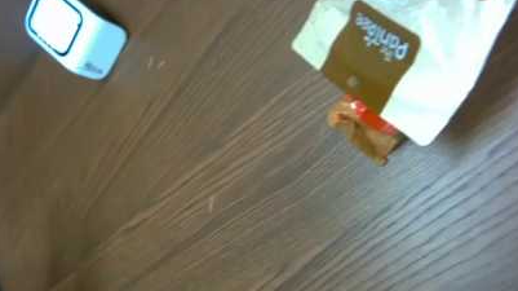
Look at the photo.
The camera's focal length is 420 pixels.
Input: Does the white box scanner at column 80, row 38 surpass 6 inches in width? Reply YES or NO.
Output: NO.
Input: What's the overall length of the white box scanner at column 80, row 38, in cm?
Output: 14.2
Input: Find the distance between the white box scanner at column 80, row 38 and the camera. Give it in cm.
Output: 58.5
